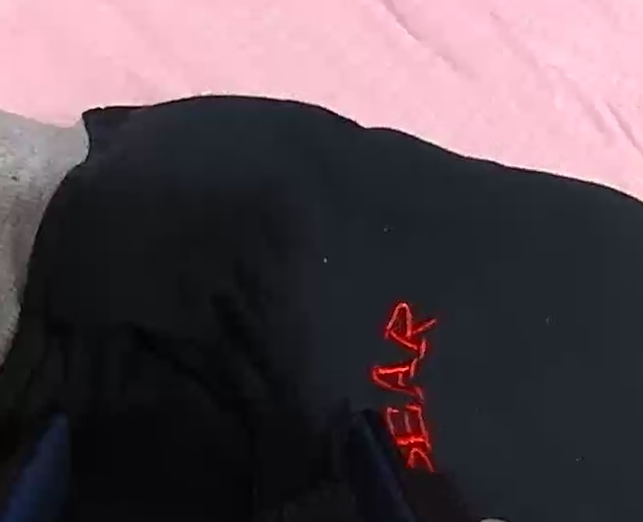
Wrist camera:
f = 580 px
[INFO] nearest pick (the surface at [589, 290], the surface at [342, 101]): The surface at [589, 290]
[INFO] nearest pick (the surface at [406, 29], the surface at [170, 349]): The surface at [170, 349]
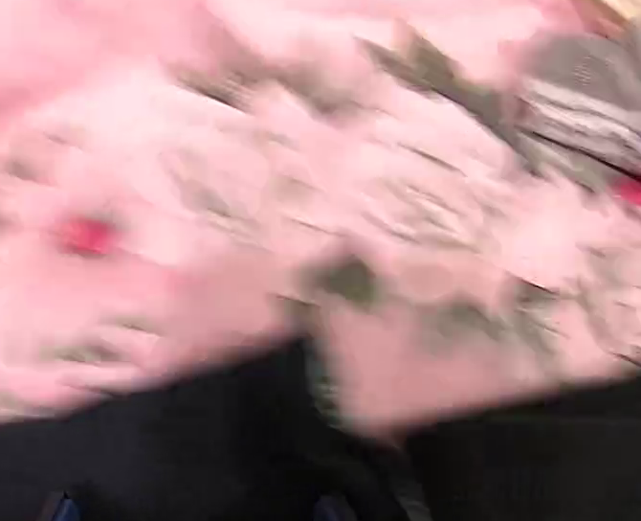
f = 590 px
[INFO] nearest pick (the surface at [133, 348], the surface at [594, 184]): The surface at [133, 348]
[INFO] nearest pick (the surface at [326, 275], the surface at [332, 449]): The surface at [332, 449]
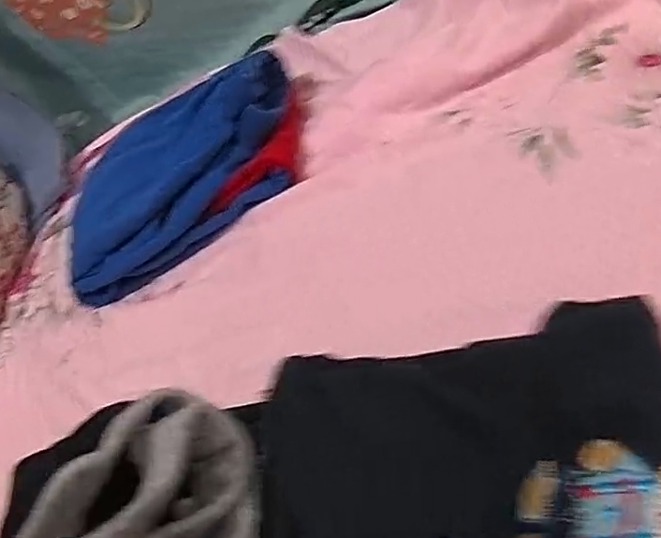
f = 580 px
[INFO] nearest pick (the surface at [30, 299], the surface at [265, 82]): The surface at [265, 82]
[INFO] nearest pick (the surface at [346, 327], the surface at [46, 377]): The surface at [346, 327]
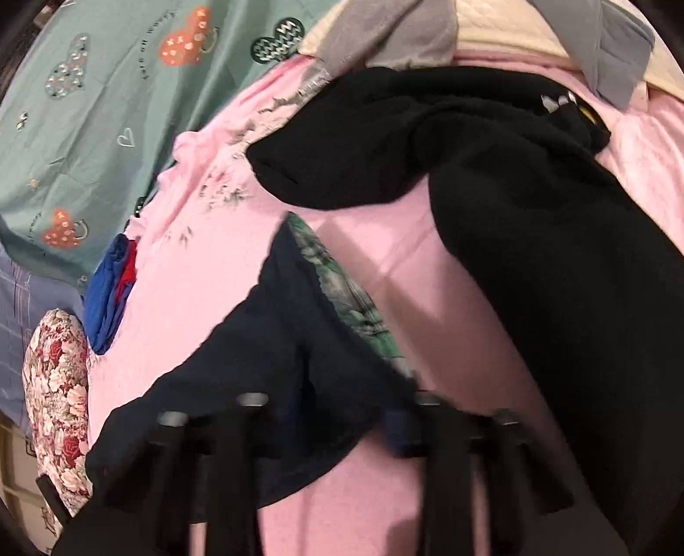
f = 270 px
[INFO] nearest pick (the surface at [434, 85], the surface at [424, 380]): The surface at [424, 380]
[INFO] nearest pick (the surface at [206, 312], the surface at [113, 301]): The surface at [206, 312]
